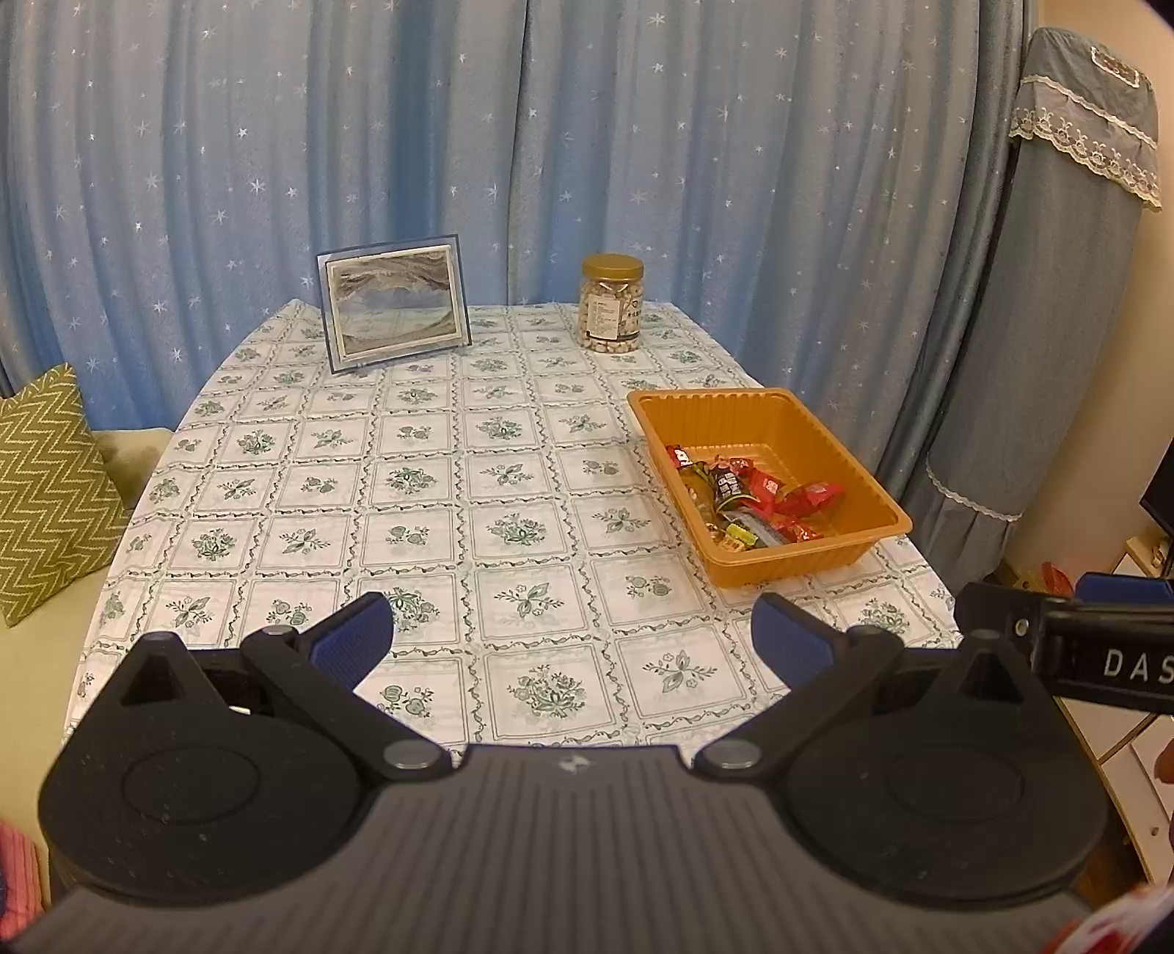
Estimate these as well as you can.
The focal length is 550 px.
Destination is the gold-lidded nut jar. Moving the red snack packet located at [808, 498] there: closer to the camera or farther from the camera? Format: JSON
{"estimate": "farther"}
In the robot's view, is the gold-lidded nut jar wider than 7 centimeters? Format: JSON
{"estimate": true}
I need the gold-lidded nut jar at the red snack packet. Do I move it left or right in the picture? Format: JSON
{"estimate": "right"}
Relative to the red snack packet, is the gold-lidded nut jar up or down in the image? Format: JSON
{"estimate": "up"}
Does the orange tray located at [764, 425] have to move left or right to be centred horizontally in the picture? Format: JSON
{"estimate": "left"}
